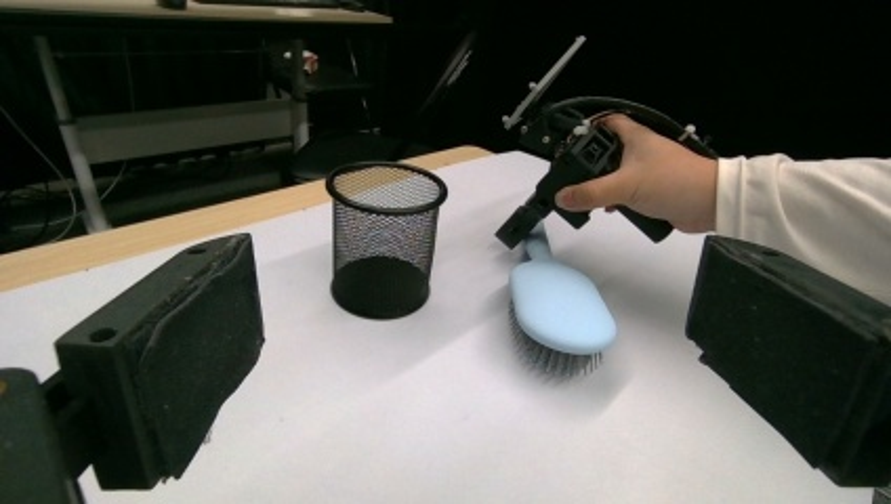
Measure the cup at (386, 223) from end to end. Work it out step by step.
Real size ~ 12.7 cm
Opposite edges: (386, 162), (386, 318)
Apparent size = 318 - 162 = 156 px
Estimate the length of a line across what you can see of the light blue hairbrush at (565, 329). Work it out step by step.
Real size ~ 9.8 cm
Opposite edges: (514, 269), (596, 365)
Apparent size = sqrt((596 - 514)**2 + (365 - 269)**2) = 126 px
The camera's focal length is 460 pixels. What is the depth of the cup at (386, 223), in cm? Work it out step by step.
Distance from the camera = focal length * real size / apparent size = 460 * 12.7 / 156 = 37.4 cm
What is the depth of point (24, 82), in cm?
155.6
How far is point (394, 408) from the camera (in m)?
0.288
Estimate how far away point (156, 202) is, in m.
1.740
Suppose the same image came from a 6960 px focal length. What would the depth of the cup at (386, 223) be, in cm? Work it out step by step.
Distance from the camera = focal length * real size / apparent size = 6960 * 12.7 / 156 = 566.6 cm
